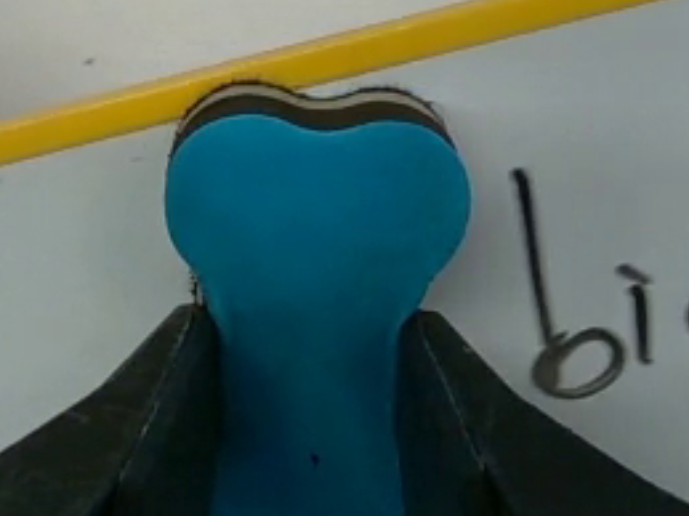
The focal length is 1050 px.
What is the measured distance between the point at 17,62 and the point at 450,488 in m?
0.265

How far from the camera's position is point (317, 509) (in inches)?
5.62

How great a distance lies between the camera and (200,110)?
0.434 feet

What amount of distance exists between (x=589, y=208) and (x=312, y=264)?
0.046m

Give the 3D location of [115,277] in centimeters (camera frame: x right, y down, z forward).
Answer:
(-3.4, 0.3, 15.6)

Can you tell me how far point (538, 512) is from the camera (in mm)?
78

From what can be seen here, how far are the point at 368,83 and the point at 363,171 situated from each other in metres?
0.022

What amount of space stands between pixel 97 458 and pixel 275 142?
48 millimetres

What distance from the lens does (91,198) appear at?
15.0 centimetres

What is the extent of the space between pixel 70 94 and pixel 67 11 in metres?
0.028

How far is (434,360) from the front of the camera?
0.119 meters

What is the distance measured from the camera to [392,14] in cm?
30.7

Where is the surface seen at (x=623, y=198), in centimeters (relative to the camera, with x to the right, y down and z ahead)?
(4.0, -0.9, 15.3)

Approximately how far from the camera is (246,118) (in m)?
0.124

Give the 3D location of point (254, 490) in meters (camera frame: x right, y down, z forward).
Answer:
(-0.012, 0.031, 0.141)

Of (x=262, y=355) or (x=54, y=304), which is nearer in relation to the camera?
(x=262, y=355)

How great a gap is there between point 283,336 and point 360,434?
18mm

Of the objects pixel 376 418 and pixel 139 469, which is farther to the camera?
pixel 376 418

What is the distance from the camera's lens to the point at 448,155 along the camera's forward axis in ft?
0.420

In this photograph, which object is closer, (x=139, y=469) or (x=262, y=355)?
(x=139, y=469)

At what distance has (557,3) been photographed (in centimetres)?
14.4

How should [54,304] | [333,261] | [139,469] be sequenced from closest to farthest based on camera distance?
1. [139,469]
2. [333,261]
3. [54,304]

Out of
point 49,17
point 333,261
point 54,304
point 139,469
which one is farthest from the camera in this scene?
point 49,17
